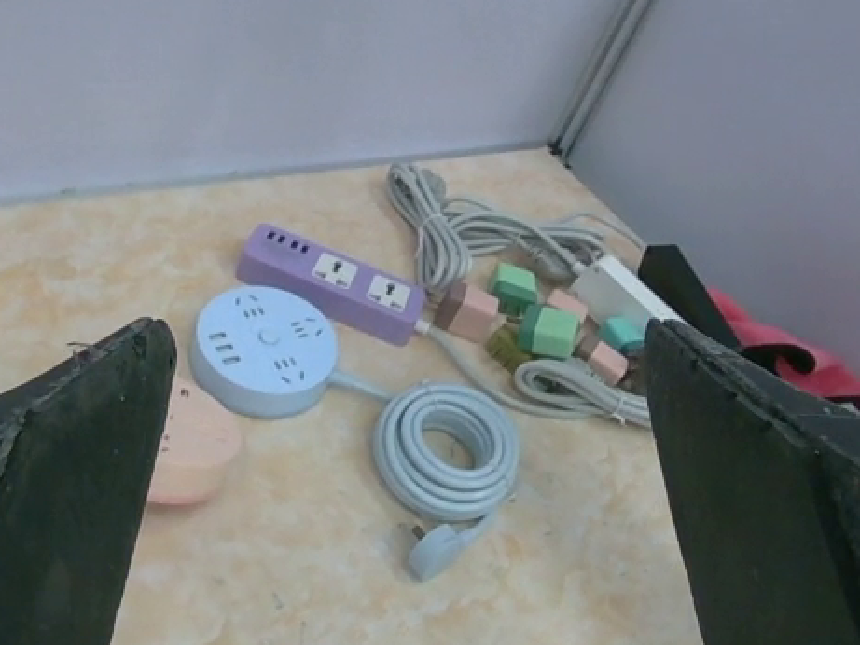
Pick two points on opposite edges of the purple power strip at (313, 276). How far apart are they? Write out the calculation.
Real size ≈ 15.8 cm
Opposite edges: (245, 248), (419, 320)
Size in the image = √((419 - 245)² + (320 - 248)²) = 188 px
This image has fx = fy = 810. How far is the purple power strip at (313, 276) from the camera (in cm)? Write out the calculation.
Distance = focal length × real size / size in the image = 810 × 15.8 / 188 = 68.1 cm
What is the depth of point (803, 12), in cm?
85.8
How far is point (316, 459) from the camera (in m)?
0.573
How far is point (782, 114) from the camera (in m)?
0.891
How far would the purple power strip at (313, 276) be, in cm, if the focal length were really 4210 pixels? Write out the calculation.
Distance = focal length × real size / size in the image = 4210 × 15.8 / 188 = 353.8 cm
